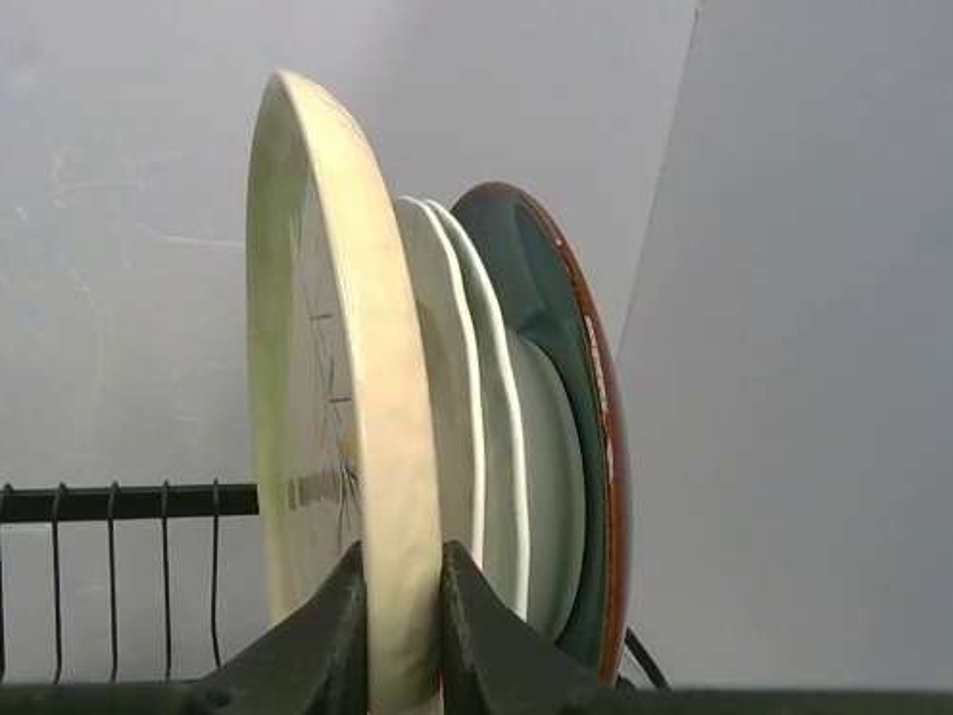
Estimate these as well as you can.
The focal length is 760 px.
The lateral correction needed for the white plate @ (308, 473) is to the left.
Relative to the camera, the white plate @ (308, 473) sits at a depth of 23.5 cm.
